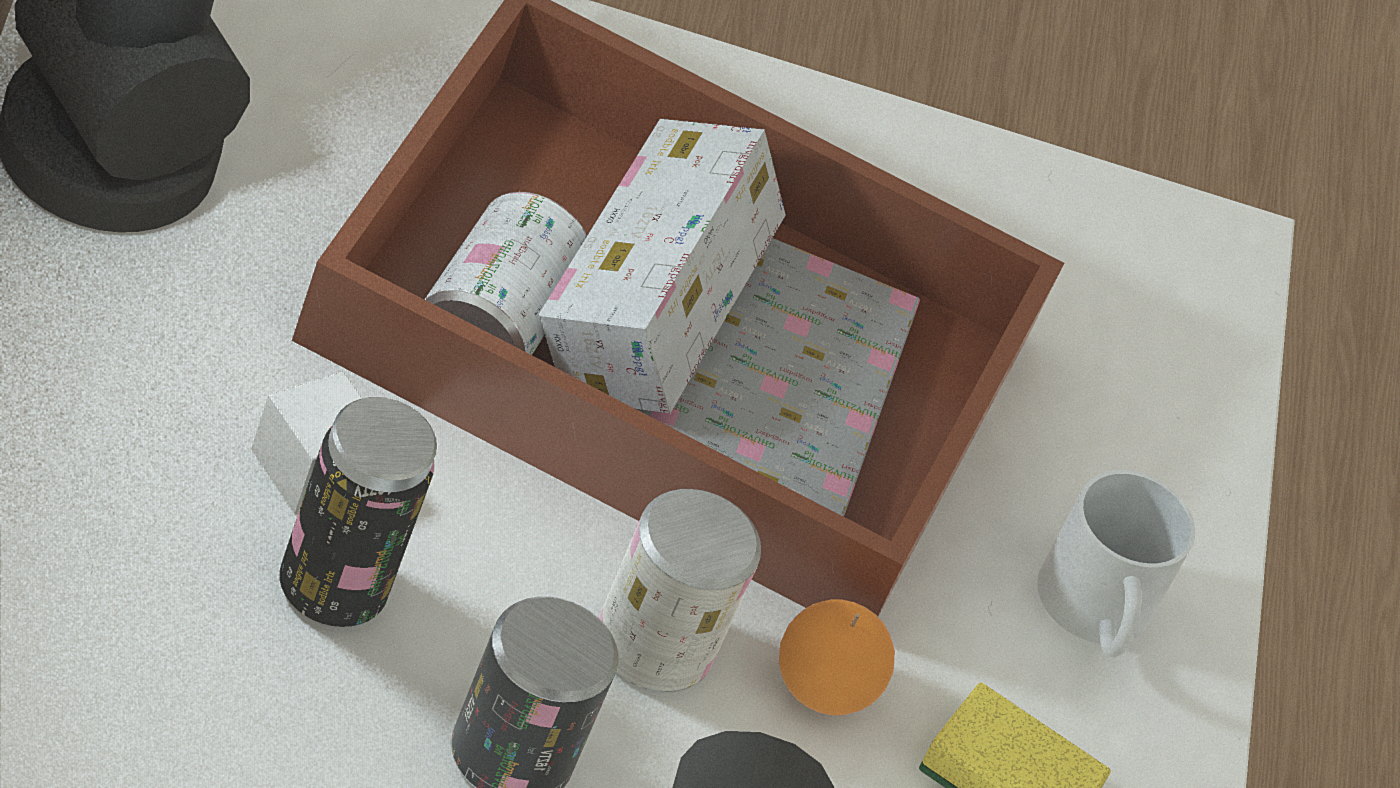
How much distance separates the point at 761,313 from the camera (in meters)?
3.01

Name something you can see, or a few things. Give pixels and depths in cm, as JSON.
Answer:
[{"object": "can", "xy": [510, 267], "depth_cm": 289.7}, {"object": "book", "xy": [798, 373], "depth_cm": 298.4}]

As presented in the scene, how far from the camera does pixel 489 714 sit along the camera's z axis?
8.804 feet

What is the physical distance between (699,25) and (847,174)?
1119 mm

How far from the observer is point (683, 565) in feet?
8.98

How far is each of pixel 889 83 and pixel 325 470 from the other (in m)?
1.55

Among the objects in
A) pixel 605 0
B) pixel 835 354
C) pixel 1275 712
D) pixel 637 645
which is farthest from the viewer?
pixel 605 0

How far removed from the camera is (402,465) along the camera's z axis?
2682 mm

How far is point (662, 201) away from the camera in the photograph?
2953mm

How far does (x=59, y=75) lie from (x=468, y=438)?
1.096 feet

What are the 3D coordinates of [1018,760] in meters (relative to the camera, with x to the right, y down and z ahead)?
(0.190, 0.219, 2.816)

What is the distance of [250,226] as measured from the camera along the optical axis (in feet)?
9.73

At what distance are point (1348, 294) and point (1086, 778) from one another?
55.29 inches

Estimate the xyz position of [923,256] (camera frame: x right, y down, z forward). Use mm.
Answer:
(145, -89, 3062)

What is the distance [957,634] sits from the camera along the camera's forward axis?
290.8cm

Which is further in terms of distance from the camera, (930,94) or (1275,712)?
(930,94)

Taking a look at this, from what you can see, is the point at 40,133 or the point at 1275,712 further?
the point at 1275,712

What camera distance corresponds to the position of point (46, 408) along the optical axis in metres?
2.83
